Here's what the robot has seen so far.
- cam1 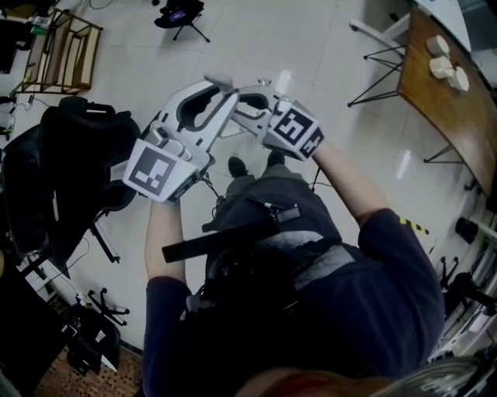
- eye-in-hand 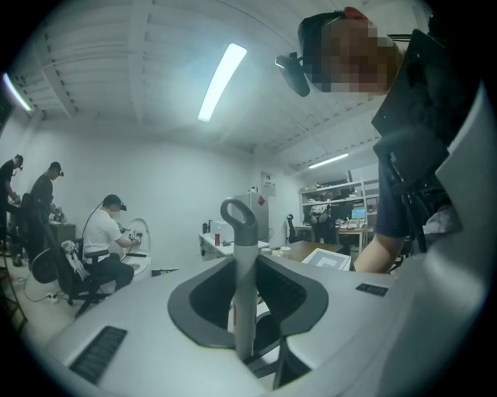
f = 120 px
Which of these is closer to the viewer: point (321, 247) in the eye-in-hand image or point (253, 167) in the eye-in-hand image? point (321, 247) in the eye-in-hand image
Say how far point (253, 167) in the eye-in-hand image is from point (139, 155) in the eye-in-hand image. 8.0 feet
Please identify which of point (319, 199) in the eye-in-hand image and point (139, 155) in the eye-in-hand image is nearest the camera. point (139, 155) in the eye-in-hand image
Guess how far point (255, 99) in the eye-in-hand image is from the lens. 4.9 feet
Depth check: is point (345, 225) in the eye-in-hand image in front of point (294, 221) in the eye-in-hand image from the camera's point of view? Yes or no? yes
